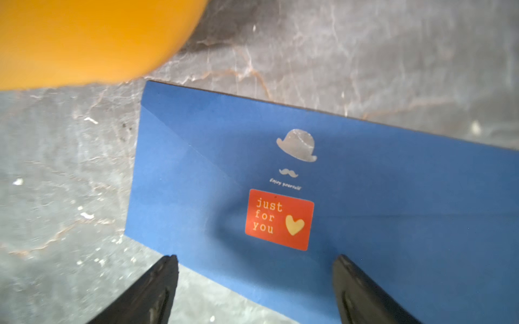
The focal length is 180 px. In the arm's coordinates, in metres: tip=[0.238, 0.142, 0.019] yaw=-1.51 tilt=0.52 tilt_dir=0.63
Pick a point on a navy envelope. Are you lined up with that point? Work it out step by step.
Navy envelope: pixel (365, 182)
Spot straight below the gripper: (262, 251)
Error right in the image ≈ 0.053 m
Error up in the image ≈ 0.041 m
Image right, in the arm's axes = (cos(yaw), sin(yaw)) = (cos(-1.51), sin(-1.51)) = (0.061, -0.998)
Image up, in the arm's axes = (-sin(yaw), cos(yaw)) = (0.998, 0.061)
Move = error right × image right + error up × image up = 0.053 × (0.061, -0.998) + 0.041 × (0.998, 0.061) = (0.044, -0.050) m
New position = tip + move = (0.238, 0.142) + (0.044, -0.050) = (0.282, 0.092) m
Distance to move = √(0.044² + (-0.050)²) = 0.067 m
Lined up (within 0.02 m)? 0.067 ≥ 0.02, so no
